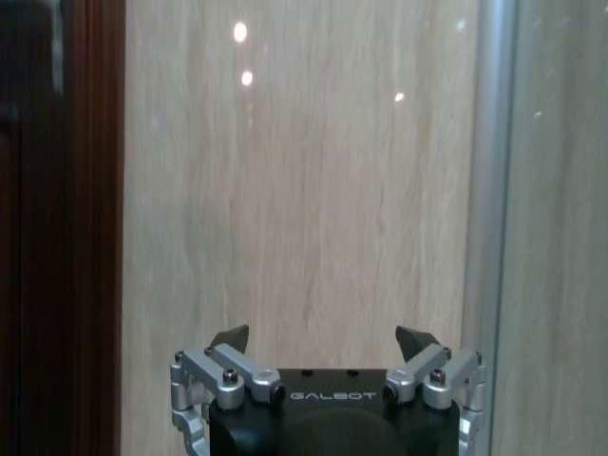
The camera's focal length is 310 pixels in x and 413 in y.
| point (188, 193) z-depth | 33.3 cm |
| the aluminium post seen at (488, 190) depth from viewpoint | 34.2 cm |
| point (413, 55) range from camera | 34.3 cm |
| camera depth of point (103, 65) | 31.1 cm |
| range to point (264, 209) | 33.9 cm |
